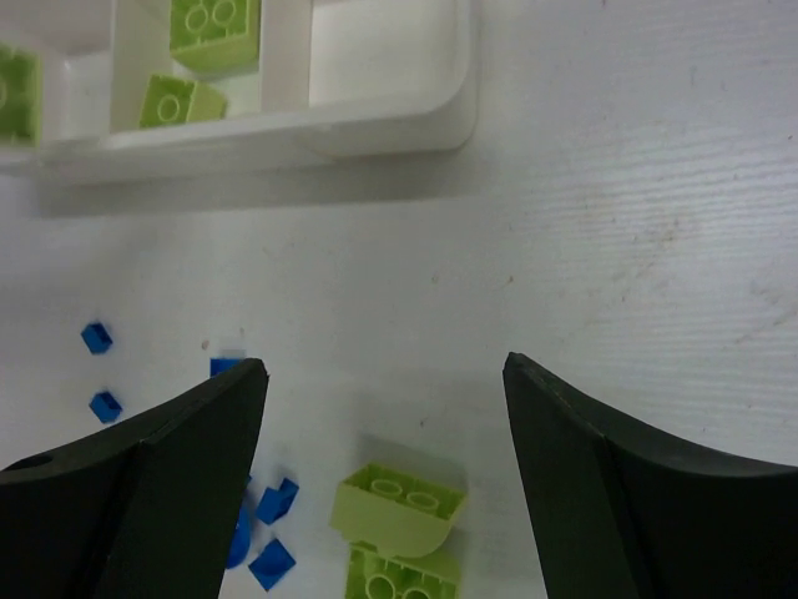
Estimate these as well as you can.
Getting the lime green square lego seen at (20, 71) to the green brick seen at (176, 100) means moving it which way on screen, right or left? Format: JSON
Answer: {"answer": "right"}
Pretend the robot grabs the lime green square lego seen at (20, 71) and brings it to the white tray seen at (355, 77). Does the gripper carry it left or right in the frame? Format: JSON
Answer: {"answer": "right"}
